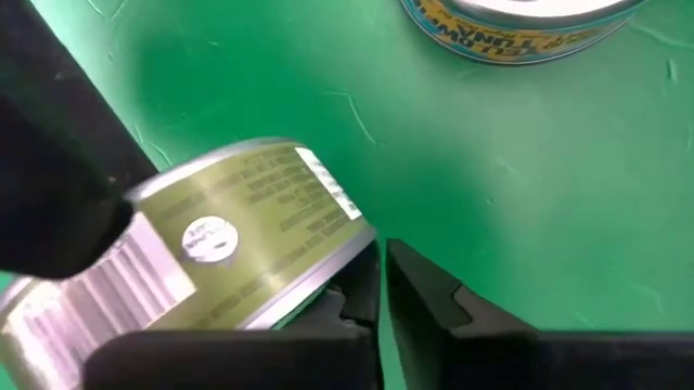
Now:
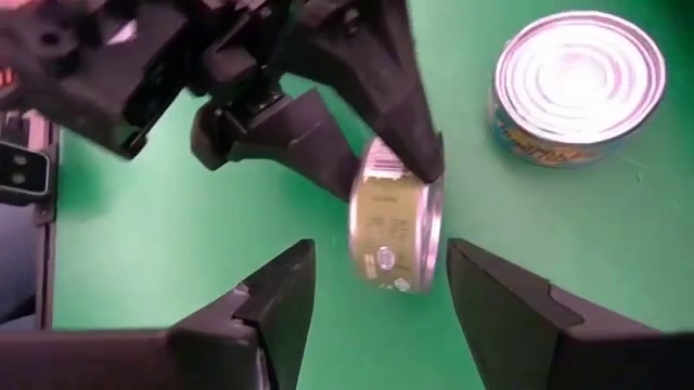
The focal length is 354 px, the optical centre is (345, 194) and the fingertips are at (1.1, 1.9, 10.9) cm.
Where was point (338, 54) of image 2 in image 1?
out of view
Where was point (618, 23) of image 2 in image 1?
out of view
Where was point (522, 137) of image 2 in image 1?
[445, 11]
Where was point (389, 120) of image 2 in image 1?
out of view
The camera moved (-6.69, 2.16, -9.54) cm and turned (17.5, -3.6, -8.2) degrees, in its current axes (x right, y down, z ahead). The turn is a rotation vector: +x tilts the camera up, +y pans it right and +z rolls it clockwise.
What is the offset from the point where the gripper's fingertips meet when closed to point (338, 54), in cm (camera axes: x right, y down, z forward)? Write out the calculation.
Same point in image 1: out of view, so can't triangulate
Estimated depth ≈ 11.4 cm
Right of the camera = (x − centre x) × depth ÷ focal length = (338 − 345) × 11.4 ÷ 354 = -0.2 cm
Down from the camera = (y − centre y) × depth ÷ focal length = (54 − 194) × 11.4 ÷ 354 = -4.5 cm
Offset = (right, down, depth) − fingertips = (-0.2, -4.5, 11.4) − (1.1, 1.9, 10.9) = (-1.3, -6.4, 0.5) cm
Is that point where the fingertips would close? no
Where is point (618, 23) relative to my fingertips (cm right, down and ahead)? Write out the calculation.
Same point in image 1: out of view, so can't triangulate
Estimated depth ≈ 19.2 cm
Right of the camera ≈ 15.0 cm
Down from the camera ≈ -9.4 cm
Offset = (right, down, depth) − fingertips = (15.0, -9.4, 19.2) − (1.1, 1.9, 10.9) = (13.9, -11.3, 8.3) cm
Is that point where the fingertips would close? no
